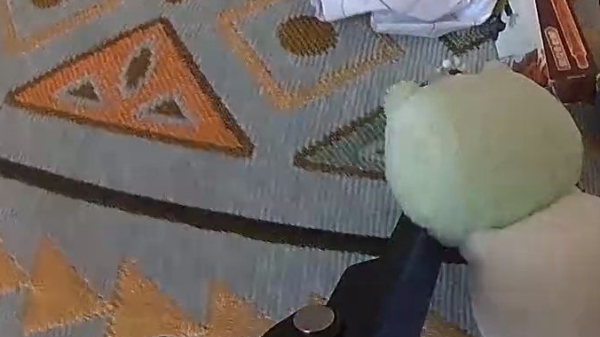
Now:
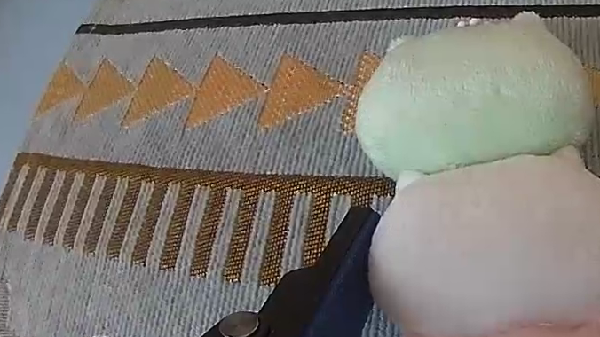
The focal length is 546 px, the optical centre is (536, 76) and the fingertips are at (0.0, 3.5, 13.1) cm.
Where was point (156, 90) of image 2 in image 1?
out of view
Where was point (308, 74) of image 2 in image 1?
[66, 272]
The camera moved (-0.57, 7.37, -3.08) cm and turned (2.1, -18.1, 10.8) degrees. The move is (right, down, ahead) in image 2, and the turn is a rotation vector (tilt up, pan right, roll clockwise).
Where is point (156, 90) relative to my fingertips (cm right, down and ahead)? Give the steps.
Match in image 1: out of view, so can't triangulate
Estimated depth ≈ 14.7 cm
Right of the camera ≈ -12.4 cm
Down from the camera ≈ 0.4 cm
Offset = (right, down, depth) - fingertips = (-12.4, 0.4, 14.7) - (0.0, 3.5, 13.1) = (-12.4, -3.1, 1.6) cm
Would the fingertips close on that exact spot? no
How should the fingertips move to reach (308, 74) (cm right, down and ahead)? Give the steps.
Match in image 1: (66, 272)
Lens distortion: too large to triangulate
Estimated depth ≈ 15.3 cm
Right of the camera ≈ -6.8 cm
Down from the camera ≈ -0.1 cm
Offset = (right, down, depth) - fingertips = (-6.8, -0.1, 15.3) - (0.0, 3.5, 13.1) = (-6.8, -3.6, 2.2) cm
Would the fingertips close on that exact spot? no
